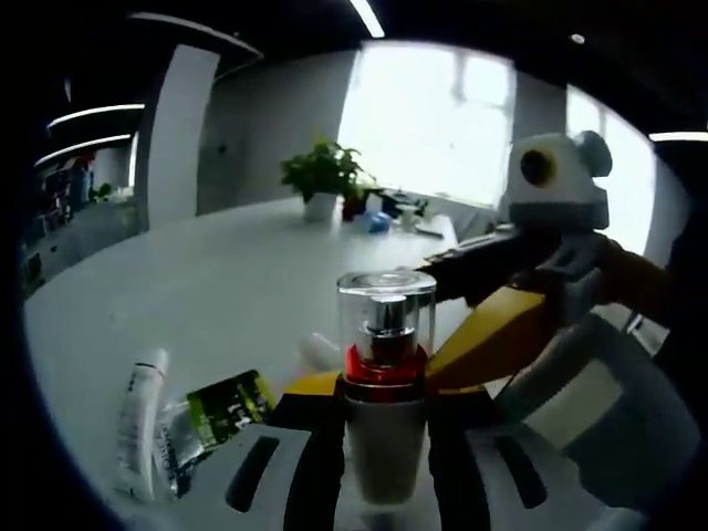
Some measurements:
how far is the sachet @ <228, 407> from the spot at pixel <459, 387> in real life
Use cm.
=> About 22.1cm.
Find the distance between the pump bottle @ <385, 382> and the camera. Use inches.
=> About 3.4in.
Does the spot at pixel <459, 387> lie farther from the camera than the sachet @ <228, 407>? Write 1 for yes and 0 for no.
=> 0
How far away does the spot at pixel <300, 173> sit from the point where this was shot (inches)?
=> About 34.2in.
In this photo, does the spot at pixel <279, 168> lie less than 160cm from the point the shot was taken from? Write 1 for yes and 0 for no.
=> 0
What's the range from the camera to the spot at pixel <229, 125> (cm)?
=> About 204.9cm.
